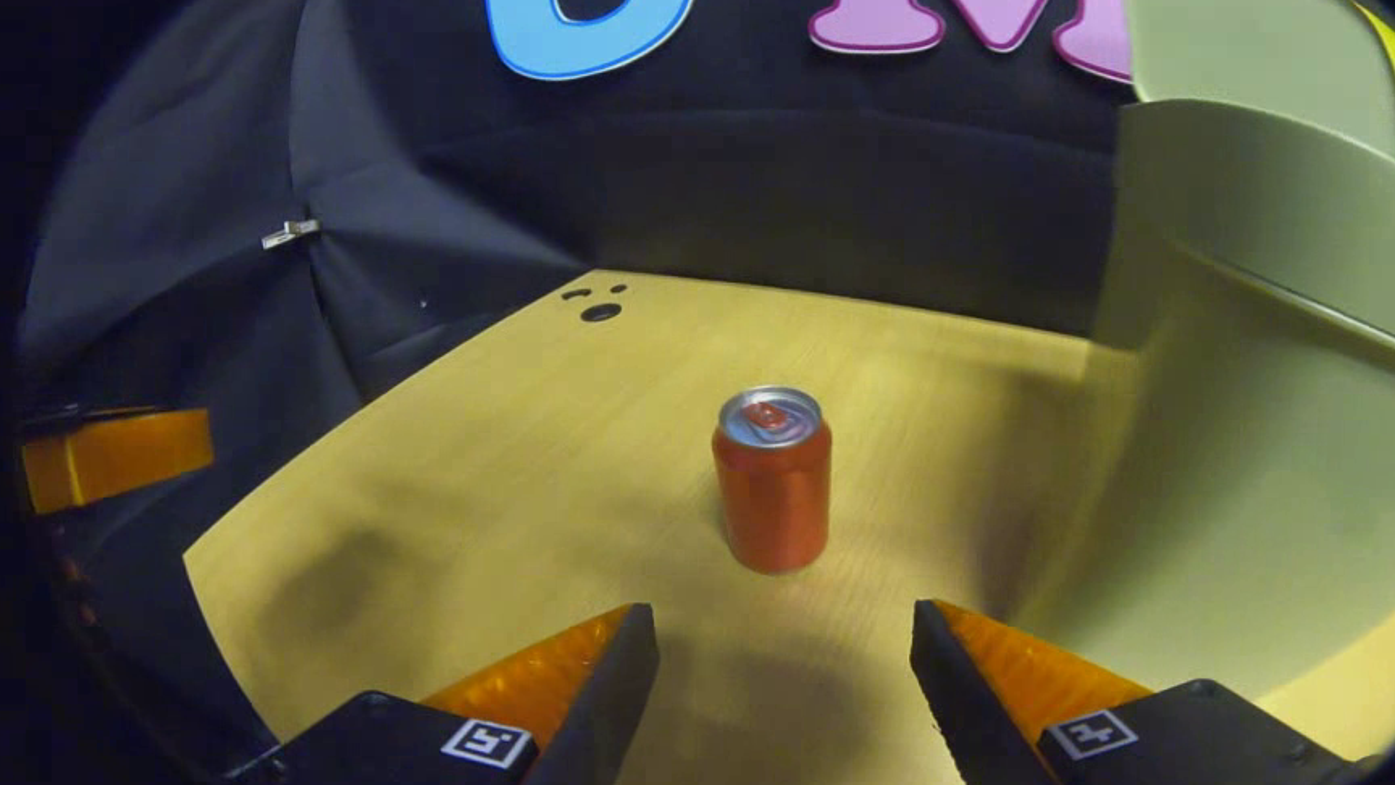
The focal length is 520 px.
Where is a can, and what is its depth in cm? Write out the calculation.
Location: (770, 443)
Edges: (719, 479), (829, 479)
Size in pixels = 829 - 719 = 110 px
Real size ≈ 5.7 cm
Distance = focal length * real size / size in pixels = 520 * 5.7 / 110 = 26.9 cm
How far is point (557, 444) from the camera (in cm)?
43.5
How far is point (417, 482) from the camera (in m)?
0.387
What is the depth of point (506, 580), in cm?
30.3
